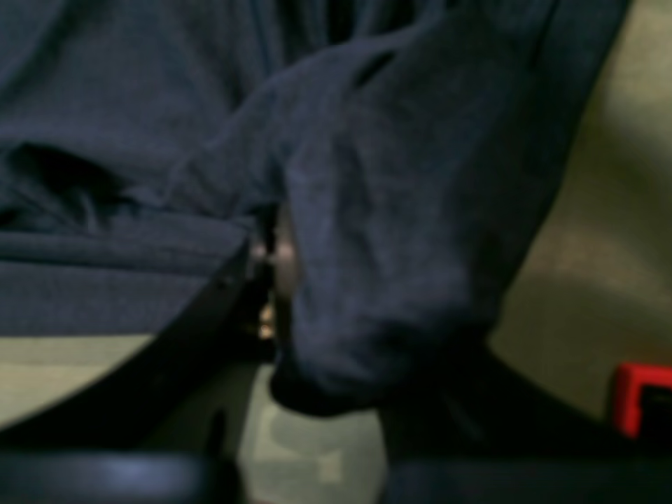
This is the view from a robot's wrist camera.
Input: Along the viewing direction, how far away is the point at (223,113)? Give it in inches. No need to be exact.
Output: around 5 inches
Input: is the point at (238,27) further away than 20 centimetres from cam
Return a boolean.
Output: false
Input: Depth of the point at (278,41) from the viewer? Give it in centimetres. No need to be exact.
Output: around 13 centimetres
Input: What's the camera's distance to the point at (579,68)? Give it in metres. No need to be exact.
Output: around 0.11 metres
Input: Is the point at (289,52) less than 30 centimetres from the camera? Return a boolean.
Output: true
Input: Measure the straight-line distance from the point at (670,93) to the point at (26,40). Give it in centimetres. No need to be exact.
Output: around 23 centimetres
